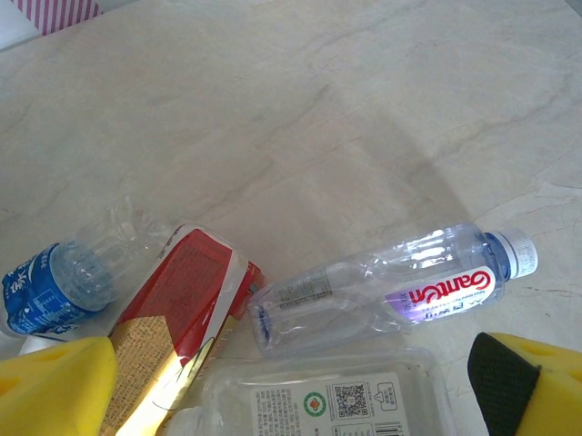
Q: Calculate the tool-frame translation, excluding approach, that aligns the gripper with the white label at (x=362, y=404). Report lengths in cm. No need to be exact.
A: 4 cm right, then 10 cm down.
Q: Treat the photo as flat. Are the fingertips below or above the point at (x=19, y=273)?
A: Below.
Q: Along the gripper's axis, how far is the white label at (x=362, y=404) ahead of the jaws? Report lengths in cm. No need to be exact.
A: 6 cm.
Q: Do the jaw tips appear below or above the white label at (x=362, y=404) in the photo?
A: Above.
